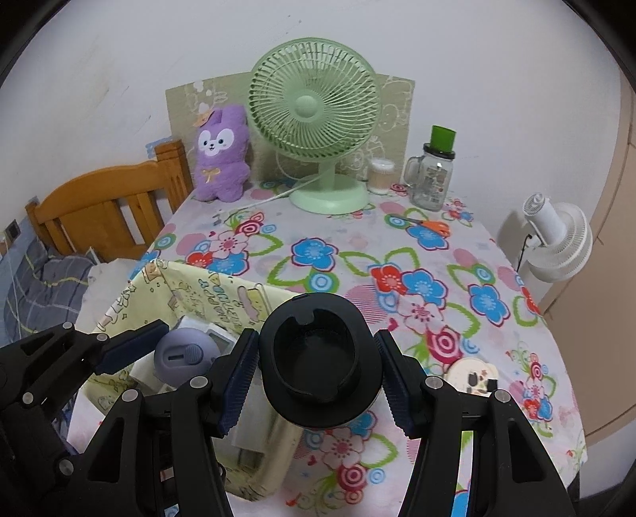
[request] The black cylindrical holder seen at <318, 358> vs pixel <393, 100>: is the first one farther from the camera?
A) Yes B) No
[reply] B) No
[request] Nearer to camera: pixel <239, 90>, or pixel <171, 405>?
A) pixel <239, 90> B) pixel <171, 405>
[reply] B) pixel <171, 405>
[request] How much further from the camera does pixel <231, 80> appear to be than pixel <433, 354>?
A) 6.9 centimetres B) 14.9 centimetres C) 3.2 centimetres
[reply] B) 14.9 centimetres
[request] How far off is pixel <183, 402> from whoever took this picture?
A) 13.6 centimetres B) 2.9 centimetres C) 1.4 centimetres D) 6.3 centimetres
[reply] D) 6.3 centimetres
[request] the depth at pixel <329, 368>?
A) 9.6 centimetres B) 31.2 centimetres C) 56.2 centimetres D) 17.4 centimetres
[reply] A) 9.6 centimetres
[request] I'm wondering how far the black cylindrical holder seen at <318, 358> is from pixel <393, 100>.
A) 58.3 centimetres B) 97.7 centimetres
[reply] A) 58.3 centimetres
